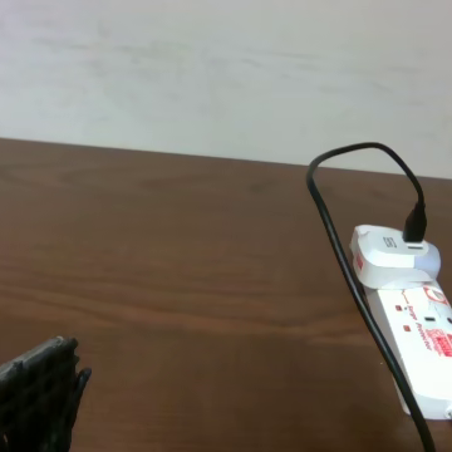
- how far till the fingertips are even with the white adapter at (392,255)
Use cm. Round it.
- 23 cm from the fingertips.
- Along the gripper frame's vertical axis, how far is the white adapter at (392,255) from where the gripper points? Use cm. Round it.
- Move the gripper 10 cm down.
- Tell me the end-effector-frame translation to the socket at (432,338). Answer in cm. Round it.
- The gripper should go 12 cm to the right, 14 cm down and 17 cm forward.
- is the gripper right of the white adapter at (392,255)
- no
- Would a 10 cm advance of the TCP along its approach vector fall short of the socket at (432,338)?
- yes
